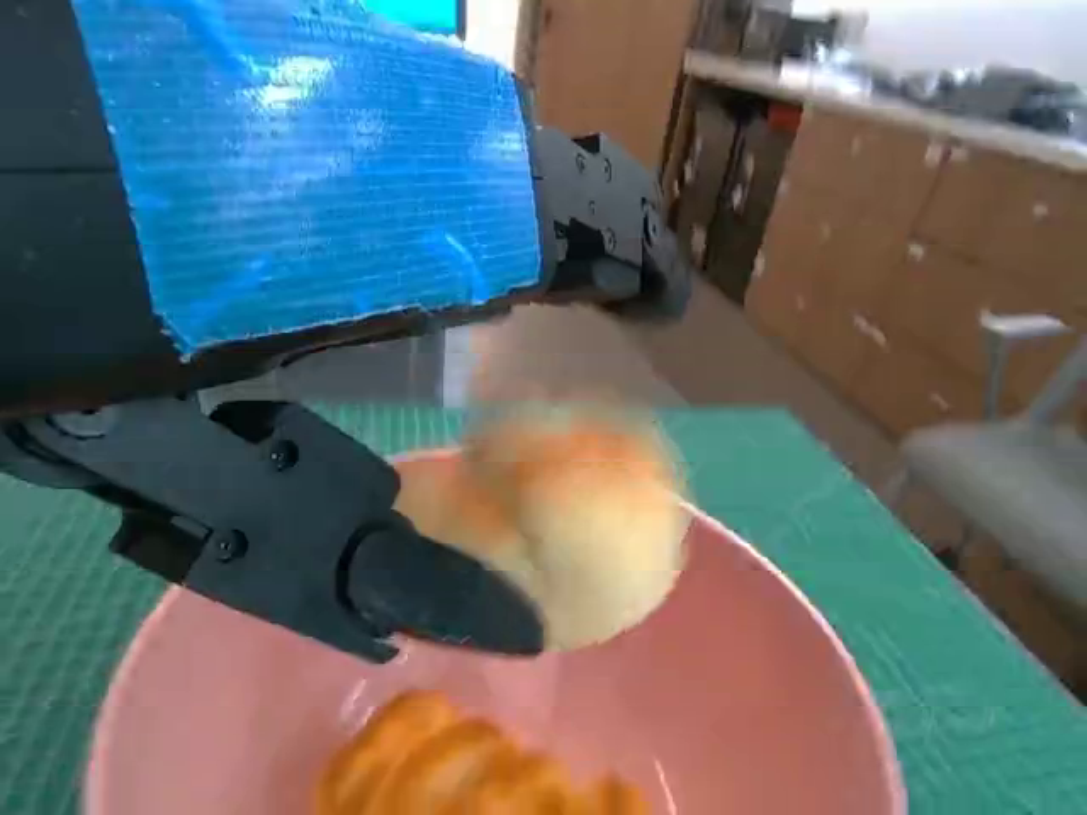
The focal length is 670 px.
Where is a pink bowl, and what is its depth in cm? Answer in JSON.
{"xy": [731, 705], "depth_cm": 22.5}
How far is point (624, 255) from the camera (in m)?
0.137
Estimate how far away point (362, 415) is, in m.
0.444
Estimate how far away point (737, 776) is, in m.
0.211
